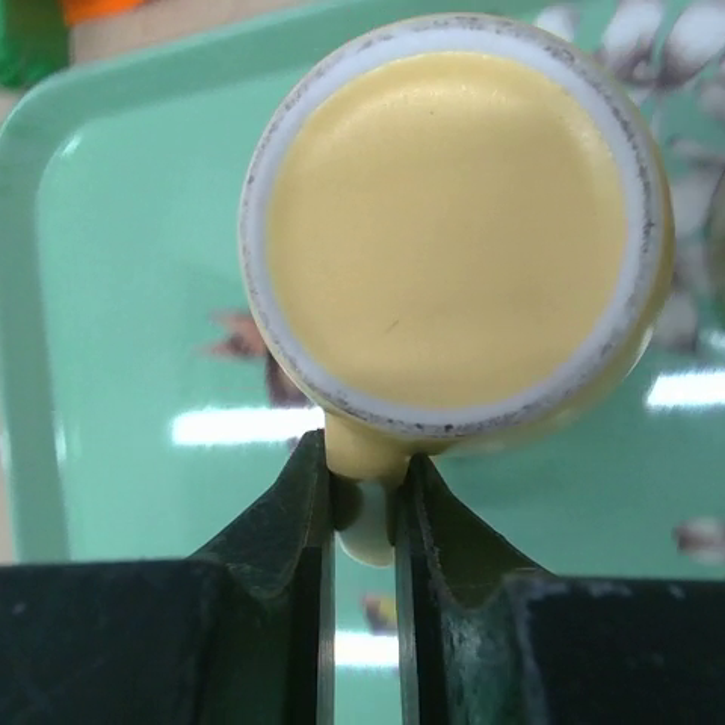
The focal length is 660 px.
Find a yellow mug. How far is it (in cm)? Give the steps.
Position in the image: (458, 222)
Edge pixels: (252, 310), (656, 151)
Span in pixels = sqrt((656 - 252)**2 + (310 - 151)**2) = 434 px
Physical span ~ 5.9 cm
Distance from the camera = focal length * physical span / span in pixels = 660 * 5.9 / 434 = 9.0 cm
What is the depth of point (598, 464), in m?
0.188
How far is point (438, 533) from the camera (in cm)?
9.1
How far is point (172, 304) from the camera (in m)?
0.230
